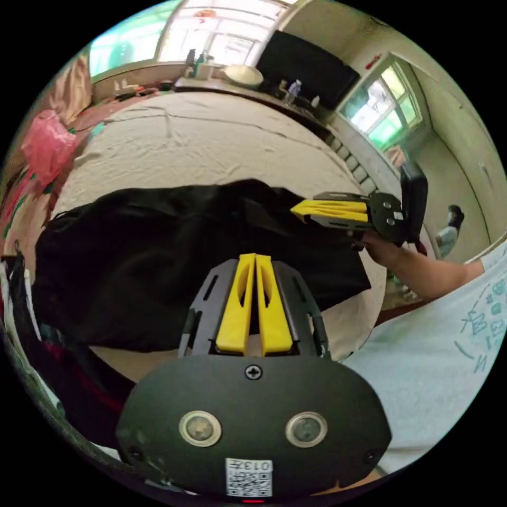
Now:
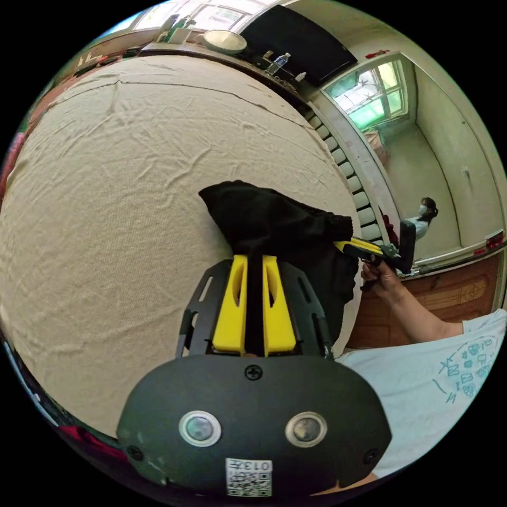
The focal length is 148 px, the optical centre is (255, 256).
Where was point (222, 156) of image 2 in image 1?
[249, 169]
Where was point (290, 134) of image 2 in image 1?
[306, 155]
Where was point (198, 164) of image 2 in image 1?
[232, 173]
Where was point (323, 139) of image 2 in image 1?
[343, 158]
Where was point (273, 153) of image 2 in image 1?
[289, 169]
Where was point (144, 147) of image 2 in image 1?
[197, 161]
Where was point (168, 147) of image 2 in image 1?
[213, 162]
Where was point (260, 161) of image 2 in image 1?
[278, 174]
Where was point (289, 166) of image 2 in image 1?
[303, 178]
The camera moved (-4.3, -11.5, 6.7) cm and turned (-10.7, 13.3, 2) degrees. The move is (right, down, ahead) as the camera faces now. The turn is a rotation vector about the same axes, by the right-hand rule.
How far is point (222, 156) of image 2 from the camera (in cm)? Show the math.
Match in image 1: (249, 169)
Lens distortion: too large to triangulate
Estimated depth: about 25.0 cm
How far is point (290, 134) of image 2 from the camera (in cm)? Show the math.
Match in image 1: (306, 155)
Lens distortion: too large to triangulate
Estimated depth: about 47.2 cm
